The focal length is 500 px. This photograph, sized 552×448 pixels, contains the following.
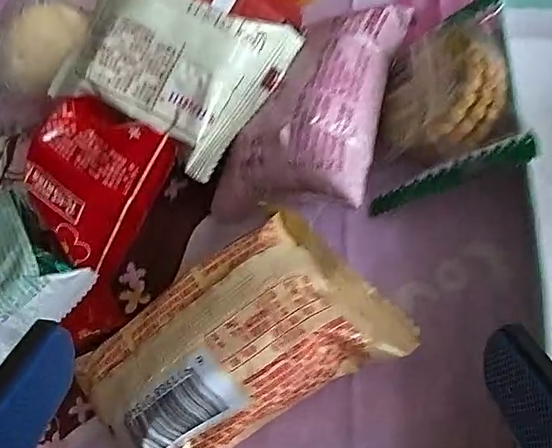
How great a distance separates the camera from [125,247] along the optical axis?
0.184m

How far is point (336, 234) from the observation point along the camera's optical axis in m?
0.182

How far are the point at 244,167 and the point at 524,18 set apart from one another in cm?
14.4

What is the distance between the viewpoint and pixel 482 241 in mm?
166

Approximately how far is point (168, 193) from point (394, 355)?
11.9cm

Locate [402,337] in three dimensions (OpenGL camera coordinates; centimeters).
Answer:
(3.7, -3.3, -14.0)

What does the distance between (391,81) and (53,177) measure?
0.137m

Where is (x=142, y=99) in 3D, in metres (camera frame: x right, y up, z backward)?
(-0.050, 0.045, -0.177)

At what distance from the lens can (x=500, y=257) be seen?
16.2cm

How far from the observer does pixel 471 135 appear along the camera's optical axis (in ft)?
0.515

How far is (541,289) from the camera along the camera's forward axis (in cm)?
12.5

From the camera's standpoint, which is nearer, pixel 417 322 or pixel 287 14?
pixel 417 322

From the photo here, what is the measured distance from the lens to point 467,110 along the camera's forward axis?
0.155 m

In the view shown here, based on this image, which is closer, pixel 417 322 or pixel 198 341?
pixel 198 341

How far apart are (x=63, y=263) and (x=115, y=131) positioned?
55 mm

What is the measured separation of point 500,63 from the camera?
15.9cm

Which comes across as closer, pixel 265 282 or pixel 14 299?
pixel 265 282

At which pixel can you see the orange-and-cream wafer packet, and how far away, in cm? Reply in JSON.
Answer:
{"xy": [245, 358], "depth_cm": 13.3}
